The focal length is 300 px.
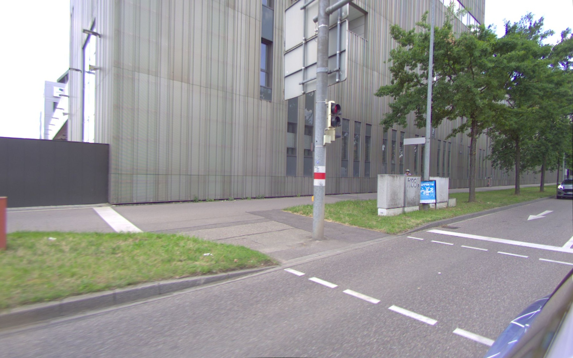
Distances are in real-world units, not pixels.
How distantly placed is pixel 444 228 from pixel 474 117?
380 inches

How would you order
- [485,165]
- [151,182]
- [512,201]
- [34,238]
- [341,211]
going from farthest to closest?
[485,165] → [512,201] → [151,182] → [341,211] → [34,238]

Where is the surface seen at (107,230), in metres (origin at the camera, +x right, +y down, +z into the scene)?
(-4.16, 1.25, 7.05)

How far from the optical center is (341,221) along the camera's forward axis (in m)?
9.21

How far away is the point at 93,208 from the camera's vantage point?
9.93 m

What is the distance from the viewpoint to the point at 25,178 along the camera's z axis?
9.49m

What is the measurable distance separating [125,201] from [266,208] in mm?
5215

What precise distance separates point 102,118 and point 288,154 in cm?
872

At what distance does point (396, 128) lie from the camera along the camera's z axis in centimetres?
2335

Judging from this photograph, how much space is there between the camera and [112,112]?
10.6 metres

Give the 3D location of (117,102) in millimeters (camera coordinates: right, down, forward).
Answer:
(-5961, -2525, 10680)

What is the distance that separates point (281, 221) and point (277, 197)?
6.76m

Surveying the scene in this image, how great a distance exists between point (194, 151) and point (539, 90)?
52.9 feet

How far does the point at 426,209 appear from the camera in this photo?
38.0 ft

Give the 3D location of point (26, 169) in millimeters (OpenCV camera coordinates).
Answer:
(-8191, -182, 9458)

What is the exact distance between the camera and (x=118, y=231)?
703cm

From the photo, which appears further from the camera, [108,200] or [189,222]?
[108,200]

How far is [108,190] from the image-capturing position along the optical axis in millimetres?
10915

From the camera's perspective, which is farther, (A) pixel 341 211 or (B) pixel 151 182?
(B) pixel 151 182

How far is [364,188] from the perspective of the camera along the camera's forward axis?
20.7 metres

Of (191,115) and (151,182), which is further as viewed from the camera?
(191,115)

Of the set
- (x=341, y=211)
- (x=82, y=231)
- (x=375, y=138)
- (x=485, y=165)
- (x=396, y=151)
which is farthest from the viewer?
(x=485, y=165)

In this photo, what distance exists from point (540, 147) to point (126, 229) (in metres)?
32.1
